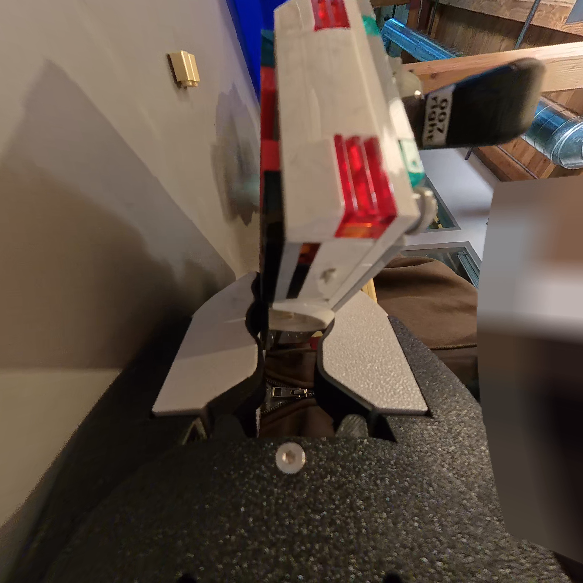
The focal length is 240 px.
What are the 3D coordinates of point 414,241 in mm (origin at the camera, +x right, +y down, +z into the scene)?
(1283, -526, 2561)

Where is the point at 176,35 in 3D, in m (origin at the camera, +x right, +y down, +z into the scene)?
(-0.055, -0.123, 0.118)

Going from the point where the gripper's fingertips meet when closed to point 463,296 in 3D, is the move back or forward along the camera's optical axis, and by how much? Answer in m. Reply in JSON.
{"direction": "forward", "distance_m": 0.154}

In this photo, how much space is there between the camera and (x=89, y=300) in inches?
2.55

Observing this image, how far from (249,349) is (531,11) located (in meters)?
4.078

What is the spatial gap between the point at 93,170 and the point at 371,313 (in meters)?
0.100

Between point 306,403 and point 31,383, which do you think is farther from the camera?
point 306,403

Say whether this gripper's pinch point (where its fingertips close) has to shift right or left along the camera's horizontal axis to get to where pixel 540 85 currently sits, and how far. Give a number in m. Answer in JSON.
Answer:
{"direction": "right", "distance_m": 0.153}

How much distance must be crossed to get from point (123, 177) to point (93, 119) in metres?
0.015

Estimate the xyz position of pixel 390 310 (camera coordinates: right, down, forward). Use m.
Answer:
(0.121, 0.023, 0.300)

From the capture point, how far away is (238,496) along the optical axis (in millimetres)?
45

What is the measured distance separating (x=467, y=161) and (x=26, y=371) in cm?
419.5

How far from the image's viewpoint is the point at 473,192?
2798 millimetres

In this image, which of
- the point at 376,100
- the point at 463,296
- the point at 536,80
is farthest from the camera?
the point at 463,296

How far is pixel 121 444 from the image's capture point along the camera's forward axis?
5.5 centimetres

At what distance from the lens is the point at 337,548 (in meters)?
0.039

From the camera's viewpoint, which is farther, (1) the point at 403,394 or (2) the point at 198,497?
(1) the point at 403,394

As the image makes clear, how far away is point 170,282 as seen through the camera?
0.102m

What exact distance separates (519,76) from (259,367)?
0.731 ft

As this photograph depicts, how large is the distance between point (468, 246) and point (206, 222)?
9.468 ft

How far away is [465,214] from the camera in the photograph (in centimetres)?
262.6

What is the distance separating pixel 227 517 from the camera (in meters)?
0.042

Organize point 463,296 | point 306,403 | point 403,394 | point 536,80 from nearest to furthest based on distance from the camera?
1. point 403,394
2. point 536,80
3. point 306,403
4. point 463,296

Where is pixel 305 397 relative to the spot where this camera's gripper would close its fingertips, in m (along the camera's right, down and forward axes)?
(0.015, 0.116, 0.100)

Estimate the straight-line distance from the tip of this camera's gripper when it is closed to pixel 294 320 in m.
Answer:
0.063

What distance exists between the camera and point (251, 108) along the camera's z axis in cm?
27.9

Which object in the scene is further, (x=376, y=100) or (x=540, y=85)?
(x=540, y=85)
